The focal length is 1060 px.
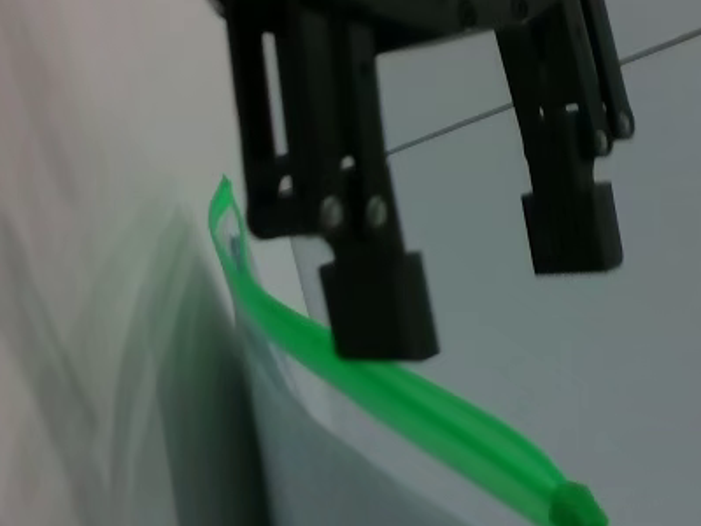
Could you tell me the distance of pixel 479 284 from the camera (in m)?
0.564

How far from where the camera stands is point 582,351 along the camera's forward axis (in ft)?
1.746

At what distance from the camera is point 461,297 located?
1.855ft

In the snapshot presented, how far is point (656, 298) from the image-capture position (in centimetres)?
52.9

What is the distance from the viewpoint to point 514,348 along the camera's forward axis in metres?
0.546
